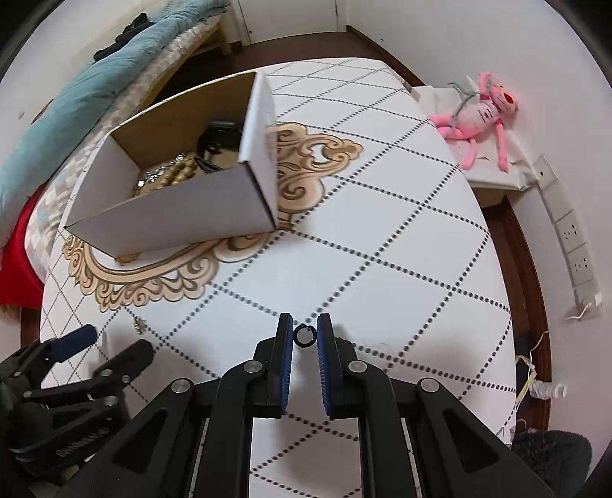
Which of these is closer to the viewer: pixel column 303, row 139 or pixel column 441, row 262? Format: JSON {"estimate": "pixel column 441, row 262"}
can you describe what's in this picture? a gripper is holding a small dark ring-shaped thing over a white table with a dotted diamond pattern, with an open box on the table and a pink stuffed toy off to the side.
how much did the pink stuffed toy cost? can't tell from the photo
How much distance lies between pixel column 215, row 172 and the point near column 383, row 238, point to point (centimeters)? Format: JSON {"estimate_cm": 11.6}
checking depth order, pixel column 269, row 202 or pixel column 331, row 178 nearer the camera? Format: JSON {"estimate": "pixel column 269, row 202"}
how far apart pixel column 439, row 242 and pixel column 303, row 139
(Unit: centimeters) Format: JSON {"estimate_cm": 14.9}
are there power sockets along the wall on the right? yes, there's a row of white sockets there.
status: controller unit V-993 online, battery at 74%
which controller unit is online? unit V-993
